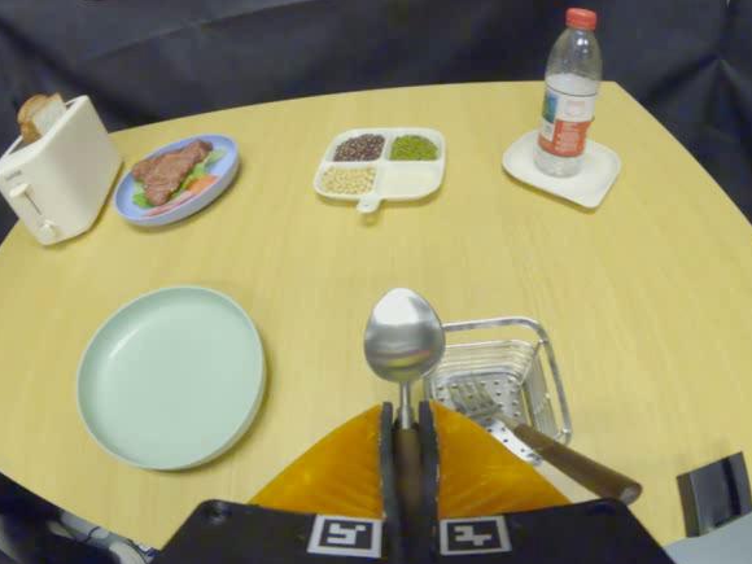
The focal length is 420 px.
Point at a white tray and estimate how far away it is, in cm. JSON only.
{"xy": [405, 178], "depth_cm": 49.6}
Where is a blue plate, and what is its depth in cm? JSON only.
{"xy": [169, 213], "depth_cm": 46.3}
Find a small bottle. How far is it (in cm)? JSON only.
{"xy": [572, 61], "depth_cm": 39.2}
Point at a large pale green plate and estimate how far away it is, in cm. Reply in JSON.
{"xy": [169, 388], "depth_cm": 29.7}
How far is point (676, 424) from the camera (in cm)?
23.9
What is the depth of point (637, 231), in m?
0.410
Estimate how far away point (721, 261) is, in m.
0.358
